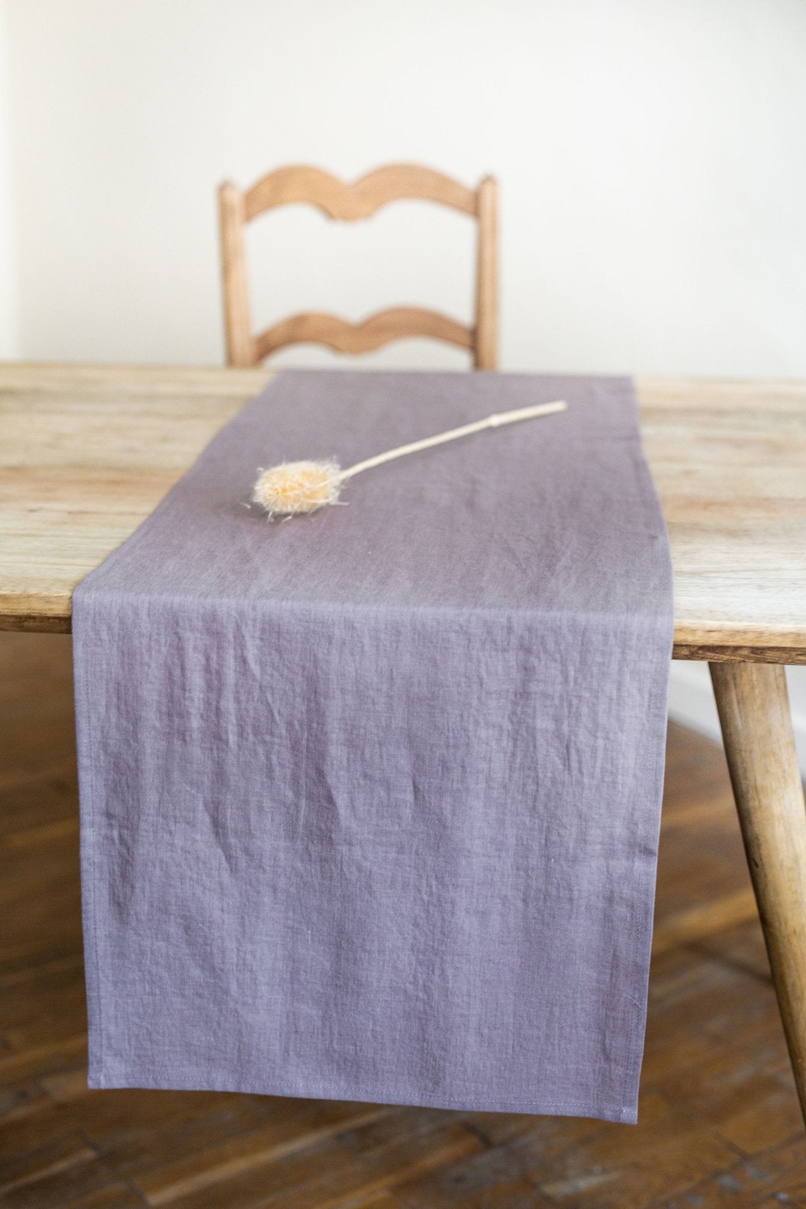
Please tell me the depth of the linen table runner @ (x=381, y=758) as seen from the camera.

approx. 1467 mm

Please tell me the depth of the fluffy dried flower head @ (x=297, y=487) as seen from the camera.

approx. 1578 mm

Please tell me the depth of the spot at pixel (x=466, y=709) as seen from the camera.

approx. 1449 mm

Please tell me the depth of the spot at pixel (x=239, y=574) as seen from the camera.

approx. 1484 mm

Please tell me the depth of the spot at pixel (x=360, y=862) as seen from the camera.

approx. 1492 mm

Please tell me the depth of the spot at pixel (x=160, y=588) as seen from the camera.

approx. 1458 mm

